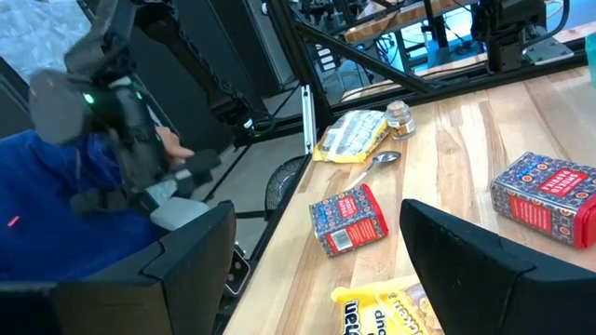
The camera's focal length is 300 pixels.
- TCP to the spoon along tool axis (mm): 370
- lateral gap to the spoon (mm; count left as positive): -135
